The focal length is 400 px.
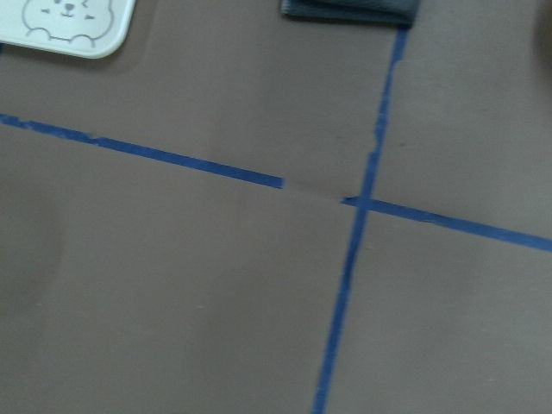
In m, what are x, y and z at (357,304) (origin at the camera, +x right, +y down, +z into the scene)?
(0.067, 0.082, 0.334)

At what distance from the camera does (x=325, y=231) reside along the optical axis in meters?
0.34

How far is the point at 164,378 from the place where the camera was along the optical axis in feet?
1.16

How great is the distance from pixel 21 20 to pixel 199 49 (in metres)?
0.20

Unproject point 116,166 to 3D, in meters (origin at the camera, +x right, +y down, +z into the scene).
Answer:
(-0.154, -0.037, 0.382)

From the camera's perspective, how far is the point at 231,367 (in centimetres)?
34.5

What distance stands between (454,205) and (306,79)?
6.66 inches

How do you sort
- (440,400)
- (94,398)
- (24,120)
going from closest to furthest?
1. (440,400)
2. (94,398)
3. (24,120)

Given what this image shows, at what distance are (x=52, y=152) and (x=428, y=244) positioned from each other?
1.193 ft

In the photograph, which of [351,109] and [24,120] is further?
[24,120]

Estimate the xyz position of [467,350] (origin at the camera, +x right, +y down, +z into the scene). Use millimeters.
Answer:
(151, 116, 318)

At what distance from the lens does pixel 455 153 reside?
33.4 centimetres

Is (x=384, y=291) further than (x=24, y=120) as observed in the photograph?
No

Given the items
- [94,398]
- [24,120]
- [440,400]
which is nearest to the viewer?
[440,400]

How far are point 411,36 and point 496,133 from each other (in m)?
0.11

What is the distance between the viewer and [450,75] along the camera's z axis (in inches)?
13.47

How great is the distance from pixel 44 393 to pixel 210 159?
0.875ft

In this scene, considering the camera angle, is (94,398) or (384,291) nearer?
(384,291)

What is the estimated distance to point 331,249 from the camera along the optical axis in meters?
0.34

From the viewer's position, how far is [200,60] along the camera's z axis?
0.38 metres

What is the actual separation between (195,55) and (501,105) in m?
0.28

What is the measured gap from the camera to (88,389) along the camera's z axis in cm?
36.3

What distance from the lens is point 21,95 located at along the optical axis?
0.41 metres
